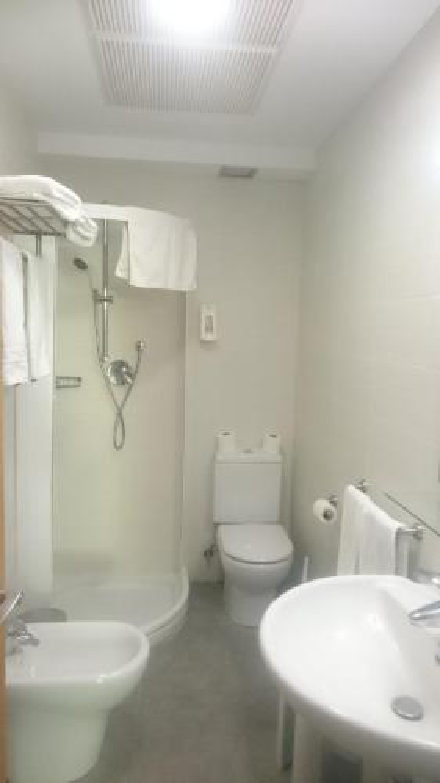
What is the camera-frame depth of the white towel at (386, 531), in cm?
168.2
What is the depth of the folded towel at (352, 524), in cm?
188.8
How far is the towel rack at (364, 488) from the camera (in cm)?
157.1
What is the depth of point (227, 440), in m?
2.961
